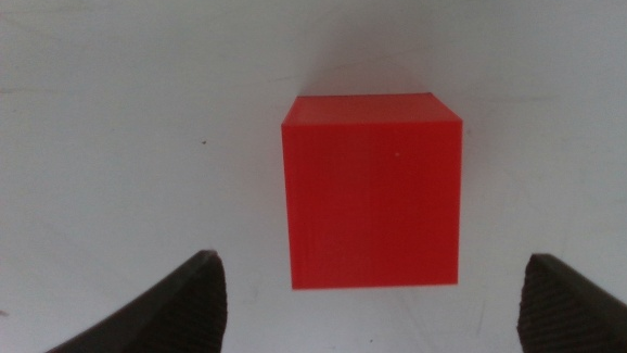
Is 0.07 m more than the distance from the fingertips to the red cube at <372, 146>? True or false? true
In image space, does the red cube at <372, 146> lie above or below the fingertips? above
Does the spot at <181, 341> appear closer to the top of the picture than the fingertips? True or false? false
